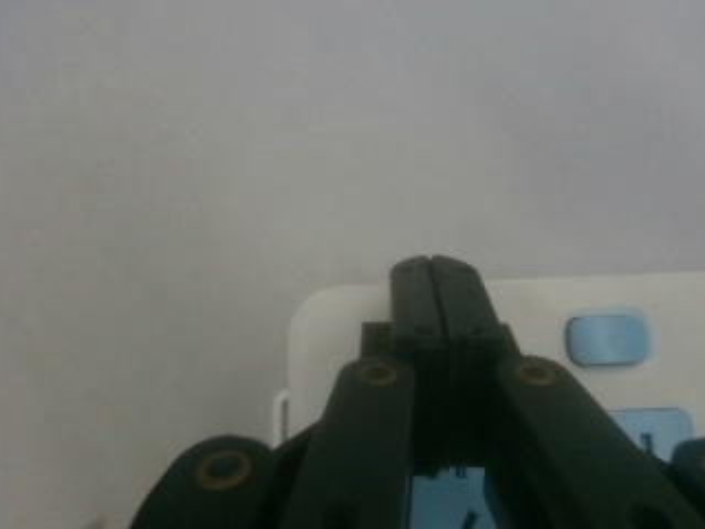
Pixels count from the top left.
the white power strip at [690, 303] observed depth = 0.108 meters
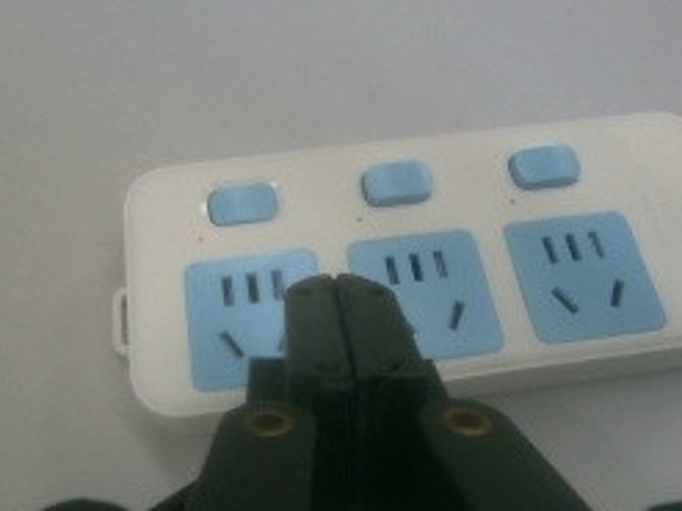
the power strip at [443, 249] observed depth = 0.160 meters
